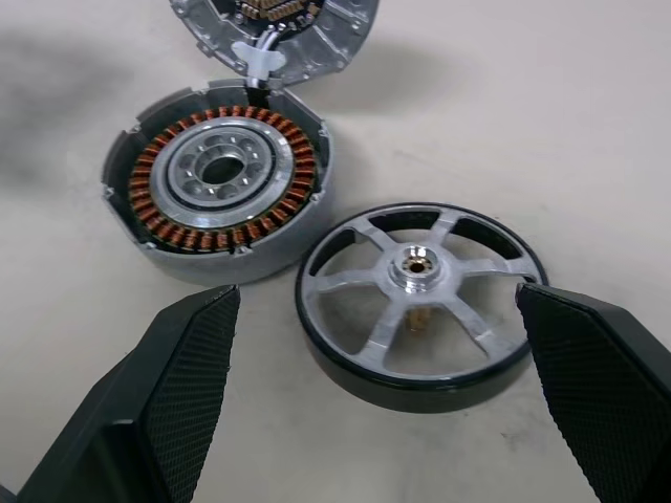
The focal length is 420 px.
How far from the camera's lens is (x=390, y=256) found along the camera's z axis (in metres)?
0.146

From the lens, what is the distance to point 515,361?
0.386ft

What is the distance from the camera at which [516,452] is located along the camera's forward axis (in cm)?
13.3

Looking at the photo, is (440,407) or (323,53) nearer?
(440,407)

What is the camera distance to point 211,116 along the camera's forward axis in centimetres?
18.9

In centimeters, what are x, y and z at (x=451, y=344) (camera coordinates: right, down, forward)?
(4.4, 3.4, 15.3)

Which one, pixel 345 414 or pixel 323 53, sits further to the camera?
pixel 323 53

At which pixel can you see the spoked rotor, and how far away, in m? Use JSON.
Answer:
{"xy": [419, 303], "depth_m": 0.133}

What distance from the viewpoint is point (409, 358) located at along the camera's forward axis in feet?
0.497

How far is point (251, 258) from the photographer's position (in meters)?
0.151

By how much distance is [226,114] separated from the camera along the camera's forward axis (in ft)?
0.622

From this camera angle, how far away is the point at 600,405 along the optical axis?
0.232 feet

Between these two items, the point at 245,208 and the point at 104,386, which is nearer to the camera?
the point at 104,386

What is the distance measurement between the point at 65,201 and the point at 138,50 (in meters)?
0.111

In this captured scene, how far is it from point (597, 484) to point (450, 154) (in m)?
0.152

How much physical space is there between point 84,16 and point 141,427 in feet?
1.011

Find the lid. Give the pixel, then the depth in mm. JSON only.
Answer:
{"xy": [275, 29], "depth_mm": 172}

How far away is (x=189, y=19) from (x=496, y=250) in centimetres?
15.9

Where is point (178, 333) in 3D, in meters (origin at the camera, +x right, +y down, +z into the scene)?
(-0.026, 0.014, 0.071)
